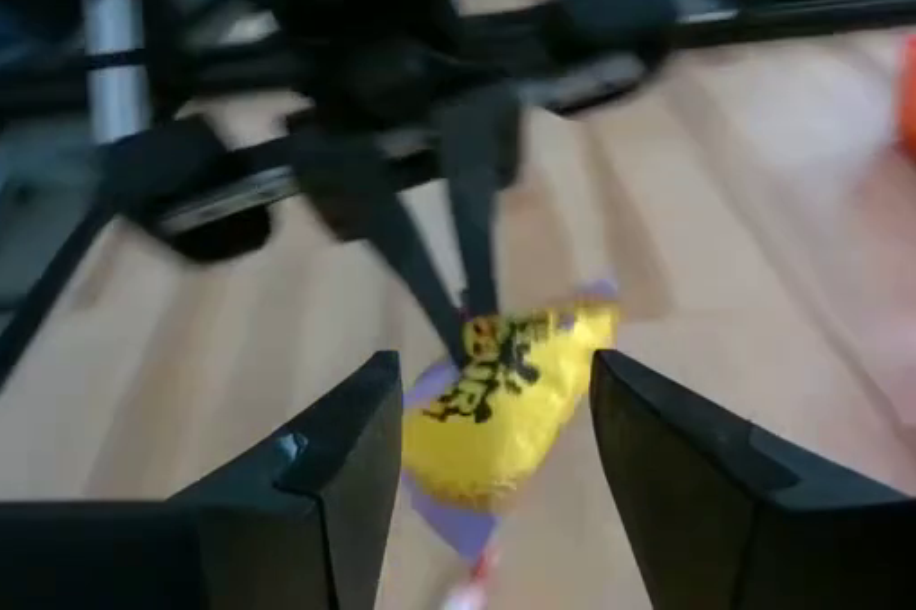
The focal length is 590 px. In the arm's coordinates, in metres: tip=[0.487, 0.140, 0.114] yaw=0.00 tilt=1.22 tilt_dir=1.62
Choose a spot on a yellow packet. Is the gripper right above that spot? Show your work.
Yellow packet: pixel (481, 436)
Where the gripper would land: (521, 487)
Error right in the image ~ -0.008 m
Error up in the image ~ 0.012 m
Image right, in the arm's axes = (cos(yaw), sin(yaw)) = (cos(0.00), sin(0.00)) = (1.000, 0.000)
Image up, in the arm's axes = (-sin(yaw), cos(yaw)) = (0.000, 1.000)
Move = error right * image right + error up * image up = -0.008 * (1.000, 0.000) + 0.012 * (0.000, 1.000) = (-0.008, 0.012) m
Goal = tip + move = (0.487, 0.140) + (-0.008, 0.012) = (0.479, 0.152) m
Distance to move = sqrt((-0.008)**2 + 0.012**2) = 0.014 m
Lined up (within 0.02 m)? 0.014 < 0.02, so yes
